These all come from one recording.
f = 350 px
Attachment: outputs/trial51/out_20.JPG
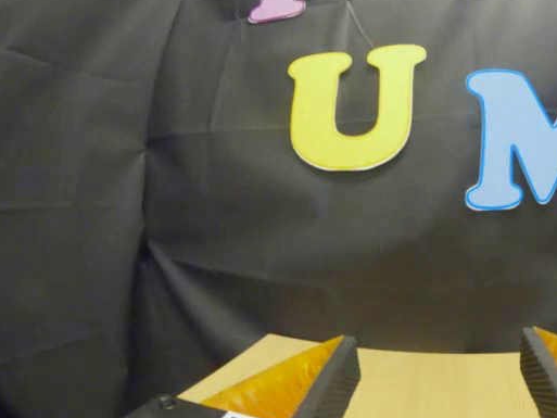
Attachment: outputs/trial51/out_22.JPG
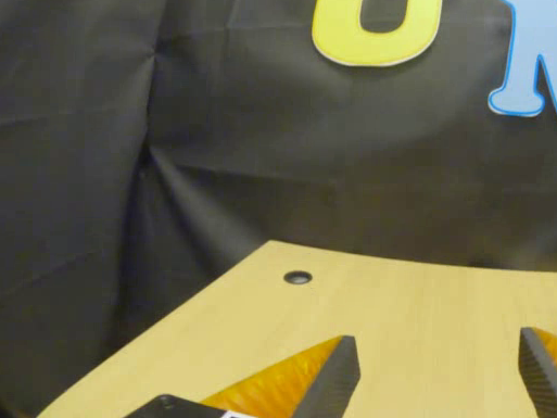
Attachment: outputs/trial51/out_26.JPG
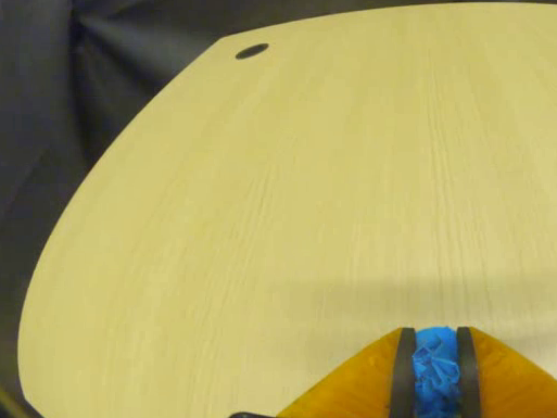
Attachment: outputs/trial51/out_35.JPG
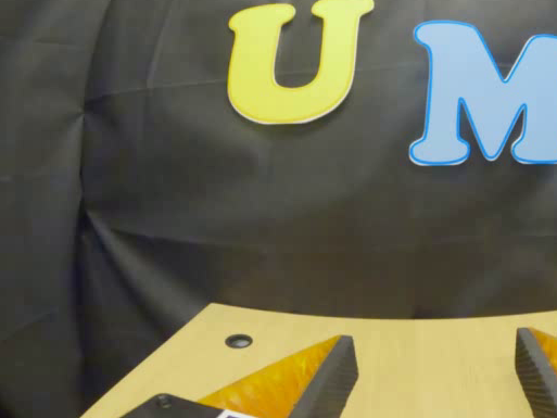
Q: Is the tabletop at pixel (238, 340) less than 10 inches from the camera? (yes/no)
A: No
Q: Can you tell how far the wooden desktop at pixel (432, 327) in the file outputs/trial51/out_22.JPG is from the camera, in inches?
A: Around 18 inches
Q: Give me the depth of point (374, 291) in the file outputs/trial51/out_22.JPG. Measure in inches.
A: Around 23 inches
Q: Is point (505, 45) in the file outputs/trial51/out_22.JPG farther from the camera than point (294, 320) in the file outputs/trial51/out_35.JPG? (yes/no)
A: No
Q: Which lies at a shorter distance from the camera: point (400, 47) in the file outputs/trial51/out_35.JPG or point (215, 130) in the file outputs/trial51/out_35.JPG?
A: Point (400, 47) in the file outputs/trial51/out_35.JPG
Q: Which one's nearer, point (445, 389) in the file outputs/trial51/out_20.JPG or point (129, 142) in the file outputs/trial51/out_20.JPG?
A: Point (445, 389) in the file outputs/trial51/out_20.JPG
